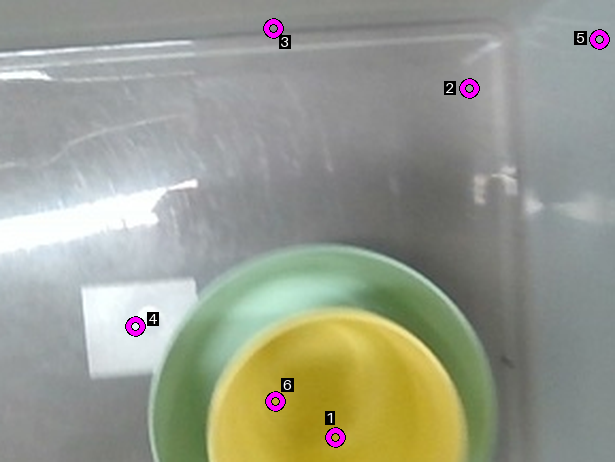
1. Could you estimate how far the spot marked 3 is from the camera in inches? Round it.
Depth: 13 inches.
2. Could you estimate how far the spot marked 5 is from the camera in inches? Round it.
Approximately 10 inches.
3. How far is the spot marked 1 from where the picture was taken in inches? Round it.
12 inches or so.
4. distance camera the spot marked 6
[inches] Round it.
Estimated at 12 inches.
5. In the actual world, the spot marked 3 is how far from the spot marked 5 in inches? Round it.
About 5 inches, straight-line.
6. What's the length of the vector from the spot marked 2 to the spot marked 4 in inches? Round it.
That's roughly 6 inches.
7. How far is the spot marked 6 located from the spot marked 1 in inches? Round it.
The distance is about 1 inch.
